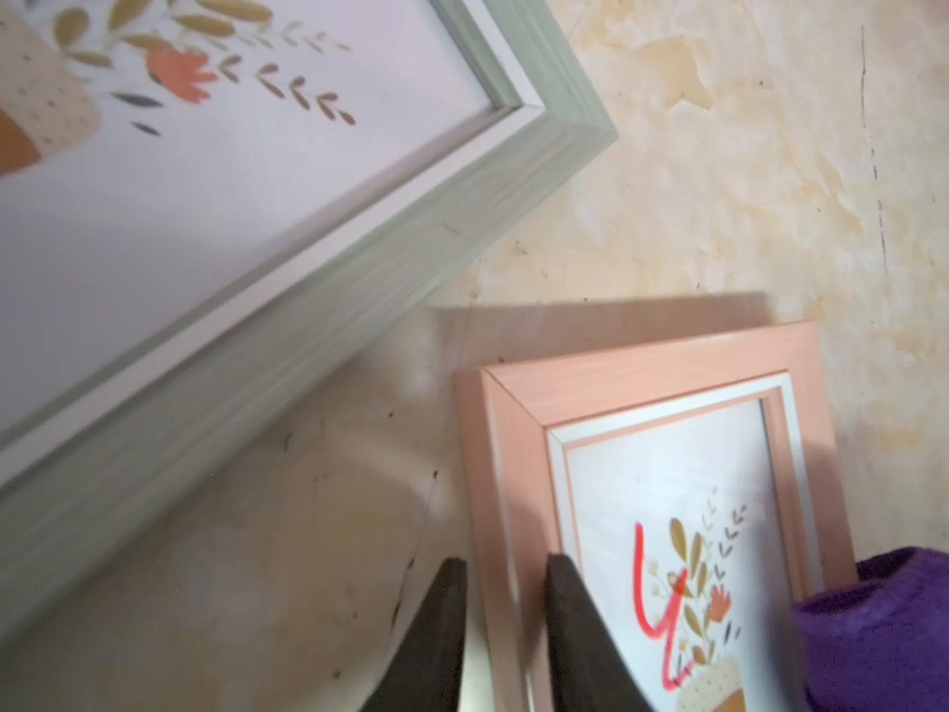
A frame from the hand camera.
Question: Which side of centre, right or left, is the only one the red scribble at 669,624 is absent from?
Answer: left

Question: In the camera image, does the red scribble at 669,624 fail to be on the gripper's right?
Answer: no

